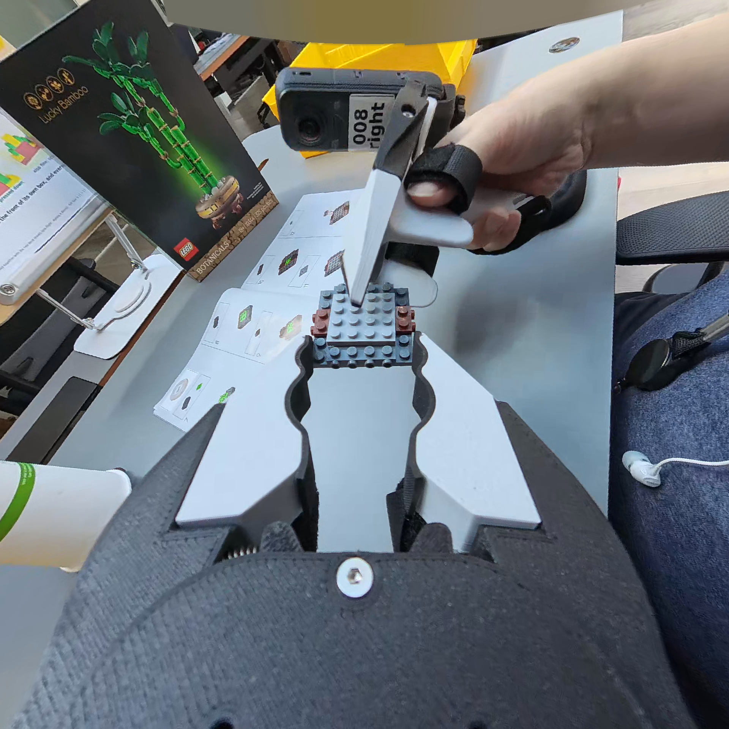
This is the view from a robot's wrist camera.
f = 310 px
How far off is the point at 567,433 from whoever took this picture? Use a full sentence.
The camera sees the point at 567,433 at a depth of 0.19 m.
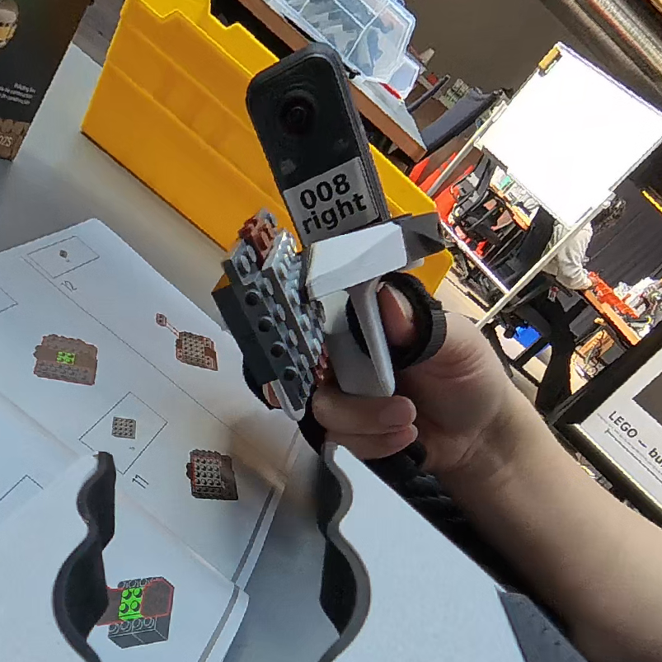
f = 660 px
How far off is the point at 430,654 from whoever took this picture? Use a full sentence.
The camera sees the point at 430,654 at a depth of 0.08 m.
